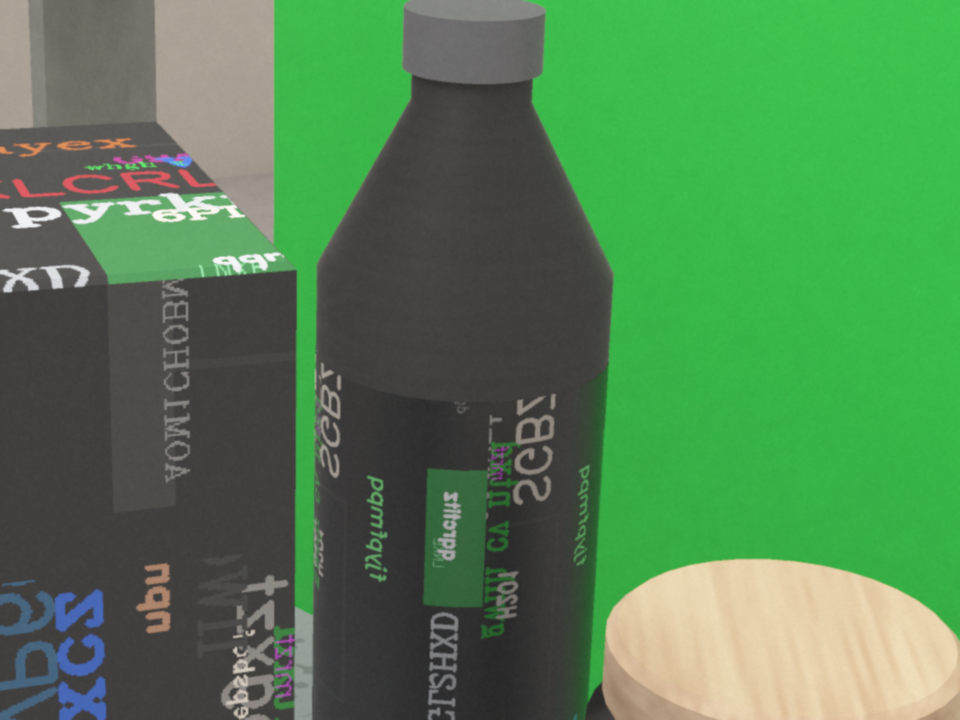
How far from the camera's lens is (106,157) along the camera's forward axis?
25.5cm

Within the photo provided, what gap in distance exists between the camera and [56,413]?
0.213 metres

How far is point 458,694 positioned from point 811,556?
1.543 feet

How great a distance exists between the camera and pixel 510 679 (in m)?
0.453

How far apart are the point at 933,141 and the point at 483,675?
16.88 inches

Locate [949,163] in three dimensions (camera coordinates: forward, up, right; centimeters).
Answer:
(80.6, 7.7, 18.4)

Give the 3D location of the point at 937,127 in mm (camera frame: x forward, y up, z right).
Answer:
(806, 91, 180)

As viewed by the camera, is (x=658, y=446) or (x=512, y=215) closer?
(x=512, y=215)

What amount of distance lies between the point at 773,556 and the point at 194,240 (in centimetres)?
71.4

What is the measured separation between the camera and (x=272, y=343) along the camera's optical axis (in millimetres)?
219

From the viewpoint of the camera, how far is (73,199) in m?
0.237

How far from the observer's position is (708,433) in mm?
921

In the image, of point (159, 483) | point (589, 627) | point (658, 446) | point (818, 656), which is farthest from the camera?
point (658, 446)

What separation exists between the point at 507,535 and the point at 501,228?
0.219 ft

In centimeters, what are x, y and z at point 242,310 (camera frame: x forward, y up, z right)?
(21.7, 0.5, -2.5)

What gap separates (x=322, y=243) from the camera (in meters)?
1.070

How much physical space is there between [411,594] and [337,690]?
36mm

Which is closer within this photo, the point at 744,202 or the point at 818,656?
the point at 818,656

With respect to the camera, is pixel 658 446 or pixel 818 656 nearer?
pixel 818 656

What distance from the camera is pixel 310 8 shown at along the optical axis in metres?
1.036

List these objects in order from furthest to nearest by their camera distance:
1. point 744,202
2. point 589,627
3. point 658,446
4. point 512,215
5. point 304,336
point 304,336
point 658,446
point 744,202
point 589,627
point 512,215

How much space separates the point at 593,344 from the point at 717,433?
0.486 meters

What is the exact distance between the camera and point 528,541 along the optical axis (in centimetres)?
44.3
